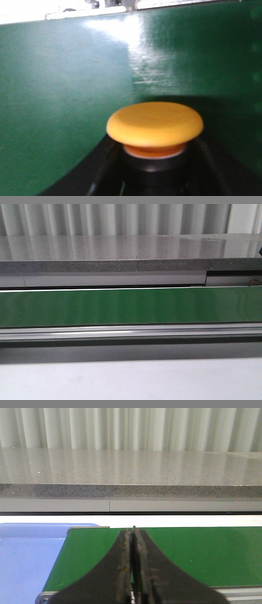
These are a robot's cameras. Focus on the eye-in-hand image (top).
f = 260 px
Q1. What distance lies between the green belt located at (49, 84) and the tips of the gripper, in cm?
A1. ~6.9 cm

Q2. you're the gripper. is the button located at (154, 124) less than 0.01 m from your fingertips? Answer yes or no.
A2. no

